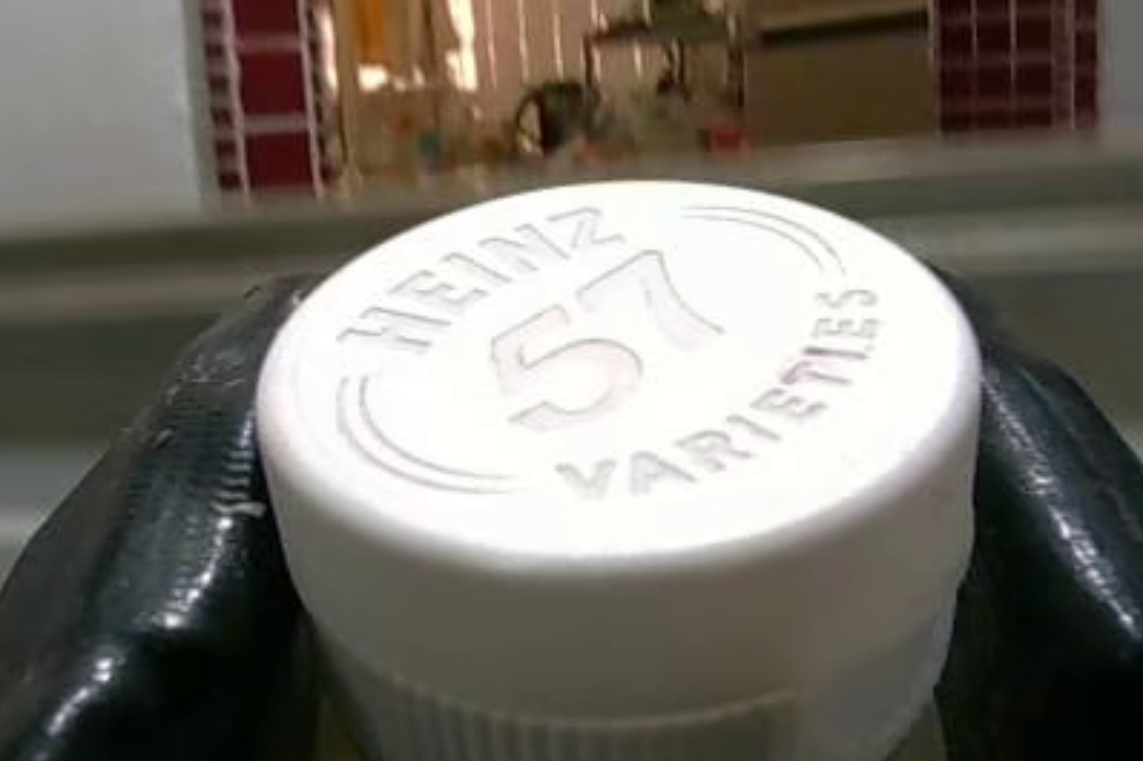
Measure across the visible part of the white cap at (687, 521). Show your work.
Real span ≈ 3.6 cm
Opposite edges: (280, 521), (969, 521)
Span in the image = 969 − 280 = 689 px
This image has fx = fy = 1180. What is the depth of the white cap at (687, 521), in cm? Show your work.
Distance from the camera = focal length × real span ÷ span in the image = 1180 × 3.6 ÷ 689 = 6.2 cm
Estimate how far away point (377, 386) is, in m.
0.06
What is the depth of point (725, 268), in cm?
6.9
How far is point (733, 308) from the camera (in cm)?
6.6
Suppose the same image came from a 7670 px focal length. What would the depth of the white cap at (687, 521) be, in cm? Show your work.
Distance from the camera = focal length × real span ÷ span in the image = 7670 × 3.6 ÷ 689 = 40.1 cm
